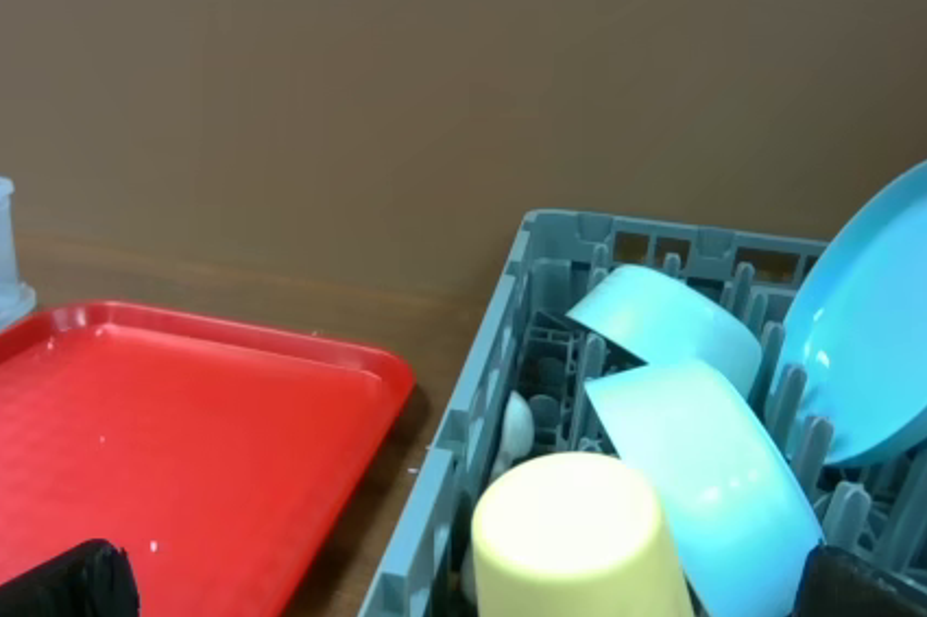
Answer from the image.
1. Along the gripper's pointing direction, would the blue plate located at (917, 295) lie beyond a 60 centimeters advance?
no
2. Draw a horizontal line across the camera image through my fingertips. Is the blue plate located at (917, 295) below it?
no
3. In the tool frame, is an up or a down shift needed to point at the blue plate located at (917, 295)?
down
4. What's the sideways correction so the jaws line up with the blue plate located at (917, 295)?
0.245 meters right
